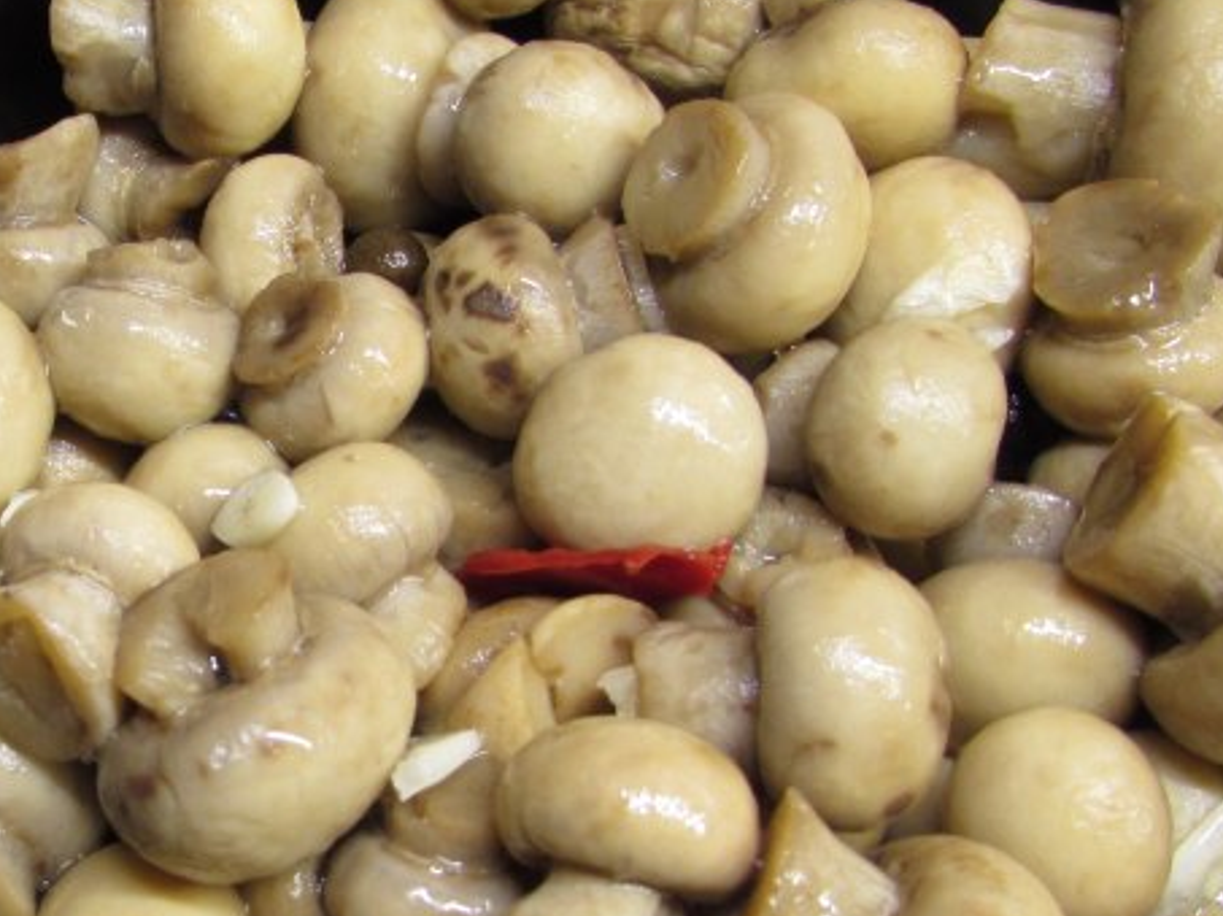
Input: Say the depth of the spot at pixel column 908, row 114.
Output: Looks like 358 mm.
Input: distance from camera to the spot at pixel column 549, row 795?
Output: That's 311 mm.
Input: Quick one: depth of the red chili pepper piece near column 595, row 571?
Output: Around 343 mm.
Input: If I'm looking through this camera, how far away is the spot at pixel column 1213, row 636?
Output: About 323 mm from the camera.
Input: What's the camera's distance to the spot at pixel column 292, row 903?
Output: 332 mm.
